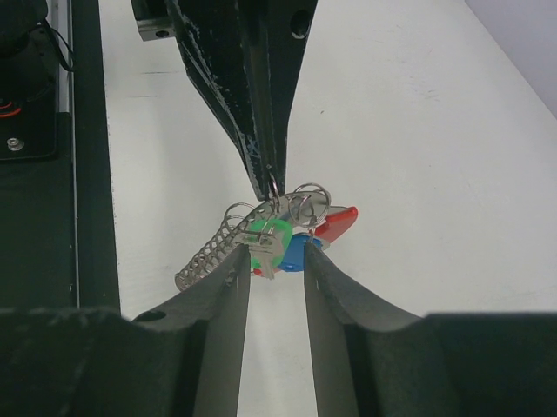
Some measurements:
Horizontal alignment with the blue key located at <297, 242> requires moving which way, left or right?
right
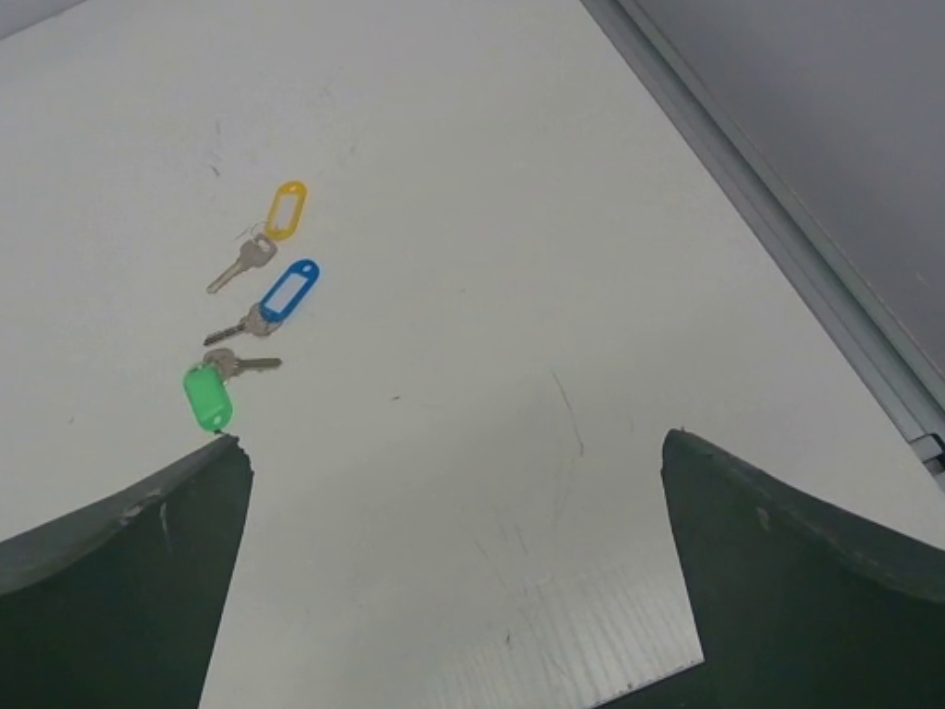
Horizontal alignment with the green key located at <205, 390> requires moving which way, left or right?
left
